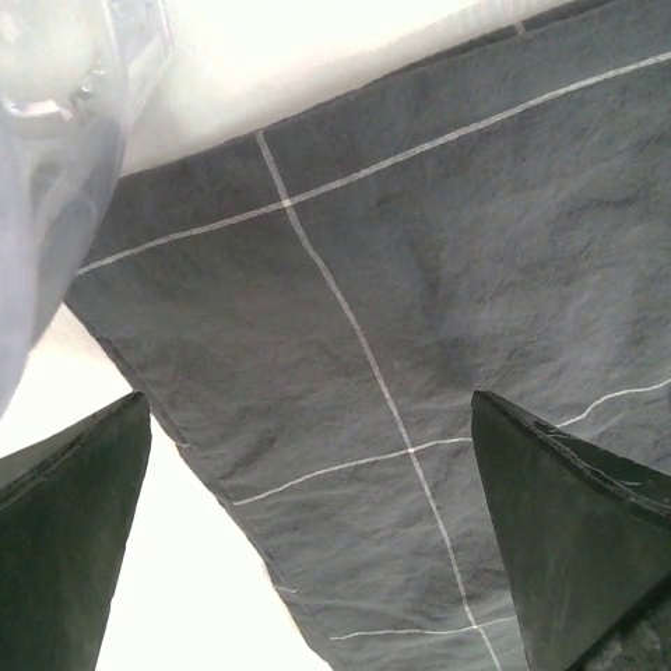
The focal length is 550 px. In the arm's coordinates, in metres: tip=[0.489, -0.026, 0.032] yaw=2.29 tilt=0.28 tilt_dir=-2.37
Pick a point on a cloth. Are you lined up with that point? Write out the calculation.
Cloth: pixel (519, 217)
Spot straight below the gripper: (309, 382)
Error right in the picture: about 0.049 m
Error up in the picture: about 0.051 m
Picture right, in the arm's axes = (cos(yaw), sin(yaw)) = (cos(2.29), sin(2.29)) = (-0.659, 0.752)
Picture up, in the arm's axes = (-sin(yaw), cos(yaw)) = (-0.752, -0.659)
Move = error right * picture right + error up * picture up = 0.049 * (-0.659, 0.752) + 0.051 * (-0.752, -0.659) = (-0.071, 0.003) m
New position = tip + move = (0.489, -0.026) + (-0.071, 0.003) = (0.418, -0.023) m
Length of the move = sqrt((-0.071)^2 + 0.003^2) = 0.071 m
Lined up (within 0.02 m)? 0.071 >= 0.02, so no
